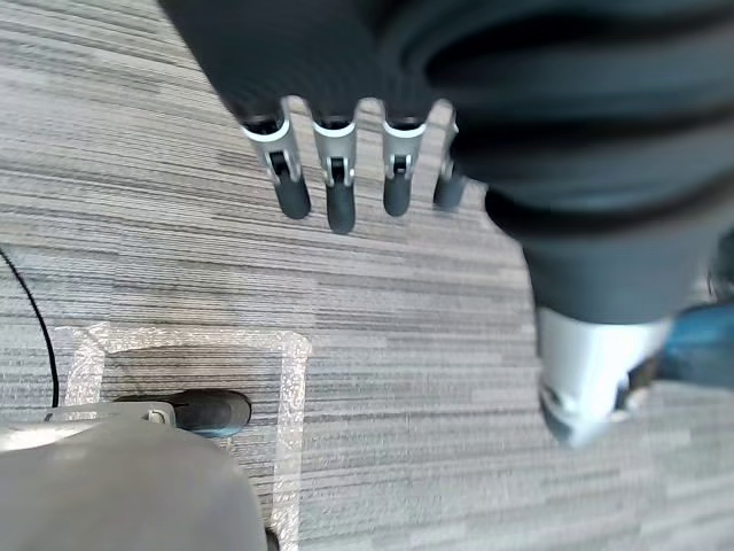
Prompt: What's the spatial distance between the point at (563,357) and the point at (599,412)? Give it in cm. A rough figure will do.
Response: 5 centimeters

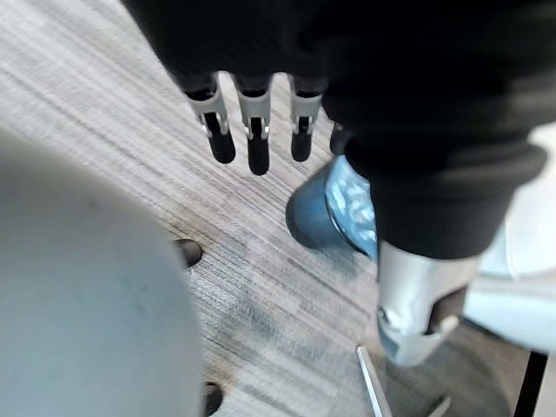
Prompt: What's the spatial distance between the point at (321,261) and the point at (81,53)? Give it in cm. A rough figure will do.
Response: 69 centimeters

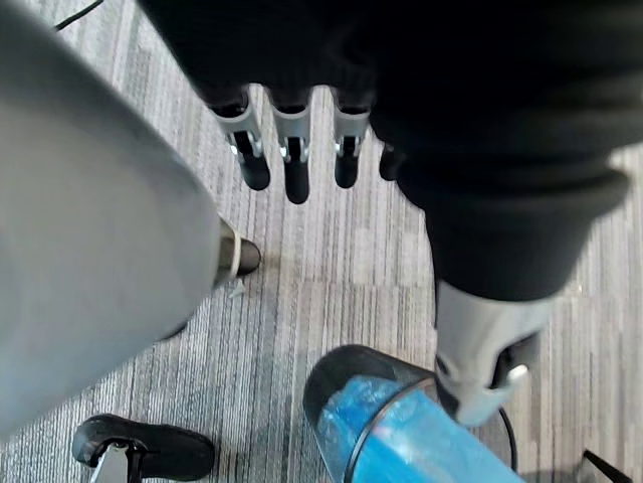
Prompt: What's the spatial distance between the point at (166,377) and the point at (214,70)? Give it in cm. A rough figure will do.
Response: 50 centimeters

